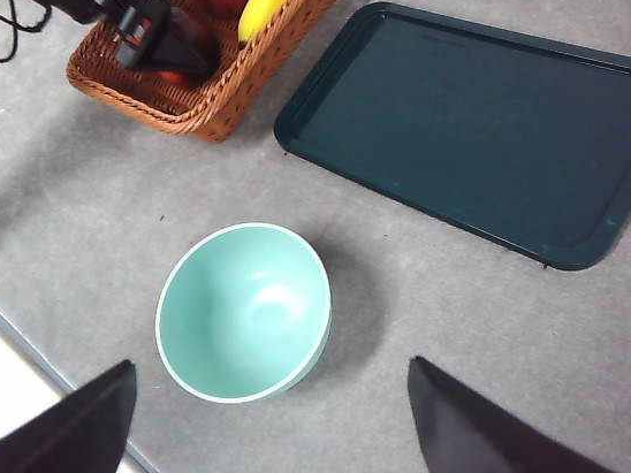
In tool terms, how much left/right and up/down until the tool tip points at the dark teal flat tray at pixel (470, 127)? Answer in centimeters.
right: 15, up: 2
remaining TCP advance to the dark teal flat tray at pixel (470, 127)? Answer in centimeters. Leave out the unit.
29
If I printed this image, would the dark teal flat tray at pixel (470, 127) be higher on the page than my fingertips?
yes
